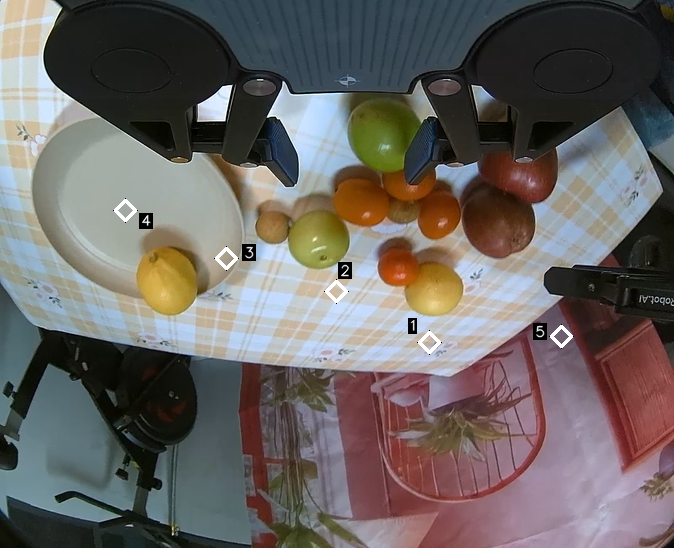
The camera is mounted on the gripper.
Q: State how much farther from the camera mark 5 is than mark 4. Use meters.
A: 0.394 metres.
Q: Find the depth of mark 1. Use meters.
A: 0.493 metres.
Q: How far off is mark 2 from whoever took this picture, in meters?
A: 0.345 metres.
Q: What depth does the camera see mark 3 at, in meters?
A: 0.253 metres.
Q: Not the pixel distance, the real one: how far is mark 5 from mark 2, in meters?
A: 0.595 metres.
